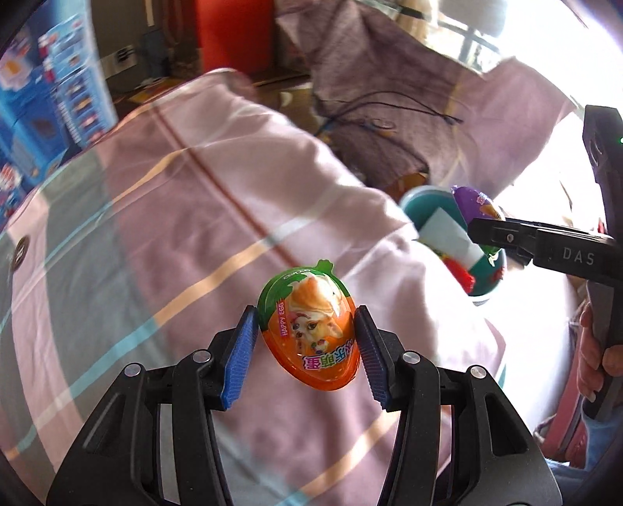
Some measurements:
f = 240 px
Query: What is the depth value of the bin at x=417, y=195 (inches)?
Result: 15.5 in.
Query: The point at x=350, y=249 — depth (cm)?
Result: 23.7 cm.
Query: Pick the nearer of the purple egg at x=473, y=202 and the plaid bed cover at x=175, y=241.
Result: The purple egg.
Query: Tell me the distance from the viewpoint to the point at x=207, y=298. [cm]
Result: 20.9 cm.
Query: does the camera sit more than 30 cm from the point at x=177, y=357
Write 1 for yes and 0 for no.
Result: 0
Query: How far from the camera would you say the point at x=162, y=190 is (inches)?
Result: 10.9 in.
